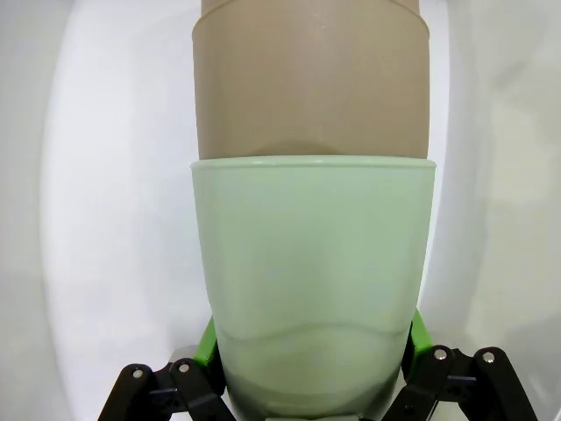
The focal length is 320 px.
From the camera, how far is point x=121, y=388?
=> Maybe 8.1 cm.
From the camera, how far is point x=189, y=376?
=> Maybe 9.1 cm.
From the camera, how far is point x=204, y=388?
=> Maybe 8.7 cm.
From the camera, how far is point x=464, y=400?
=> Maybe 8.6 cm.
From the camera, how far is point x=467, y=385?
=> Maybe 8.3 cm.
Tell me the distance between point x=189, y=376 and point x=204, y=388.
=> Close to 0.7 cm.
